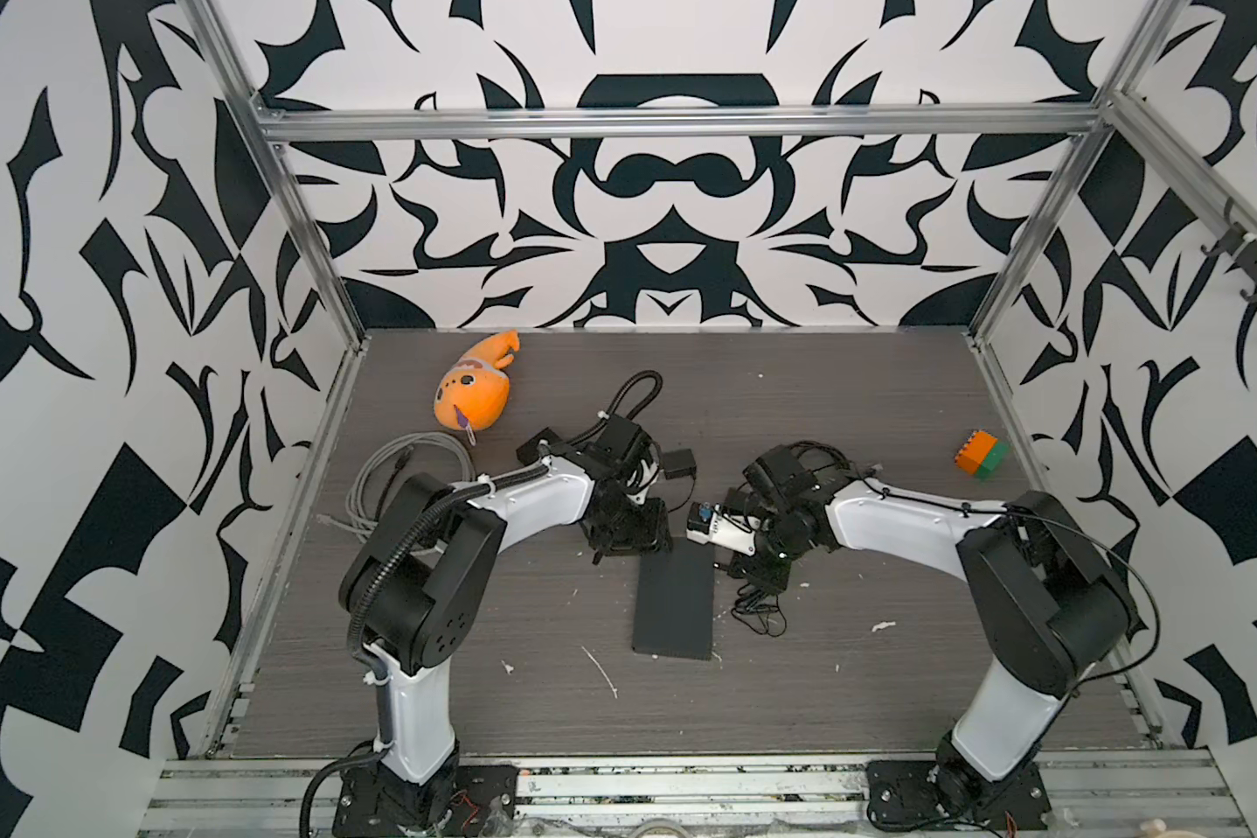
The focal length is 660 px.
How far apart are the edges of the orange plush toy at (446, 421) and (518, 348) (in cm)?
19.9
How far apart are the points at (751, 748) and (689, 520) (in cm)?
27.8
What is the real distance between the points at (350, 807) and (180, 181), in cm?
77.7
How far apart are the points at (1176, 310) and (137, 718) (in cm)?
132.7
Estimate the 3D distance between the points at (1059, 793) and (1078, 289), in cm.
70.9
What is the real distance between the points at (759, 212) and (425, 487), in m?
0.78
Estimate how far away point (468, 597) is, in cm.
50.1
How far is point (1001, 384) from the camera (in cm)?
123.4
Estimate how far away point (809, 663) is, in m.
0.86
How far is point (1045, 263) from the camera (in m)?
1.12
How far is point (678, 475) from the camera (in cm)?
104.5
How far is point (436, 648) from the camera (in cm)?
51.5
